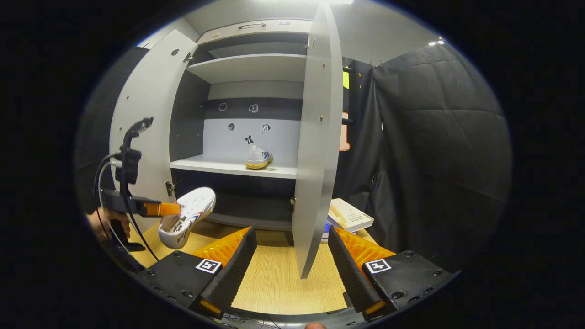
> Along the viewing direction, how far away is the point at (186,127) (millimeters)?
It's 494 millimeters away.
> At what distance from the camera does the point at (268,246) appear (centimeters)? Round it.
47 centimeters from the camera.
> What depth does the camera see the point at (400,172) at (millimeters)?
Somewhere near 744 millimeters.
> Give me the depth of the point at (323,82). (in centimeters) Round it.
About 17 centimeters.
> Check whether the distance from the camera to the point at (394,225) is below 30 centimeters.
no
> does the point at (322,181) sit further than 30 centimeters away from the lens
no
